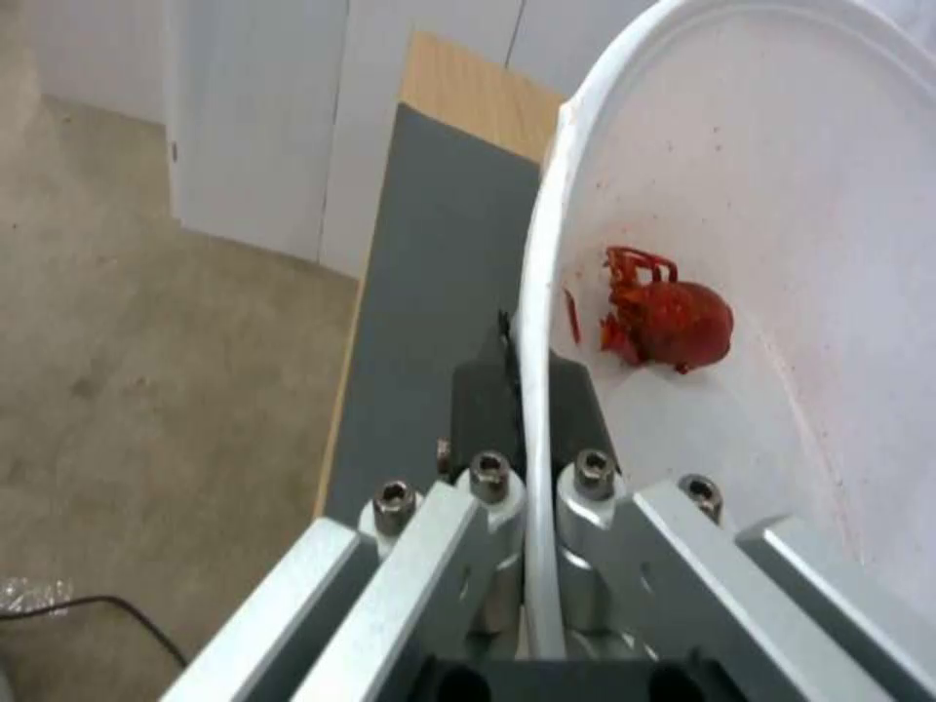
Operator: If you measured the red scrap at [669, 317] with a tape, what would you get along its longest side in centimetres?
Robot: Judging from the image, the red scrap at [669, 317] is about 5.2 cm long.
